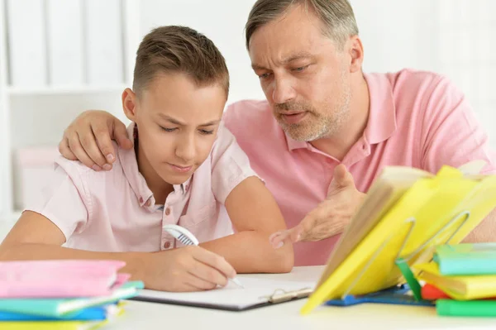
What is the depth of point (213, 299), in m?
1.29
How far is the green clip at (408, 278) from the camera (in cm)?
124.1
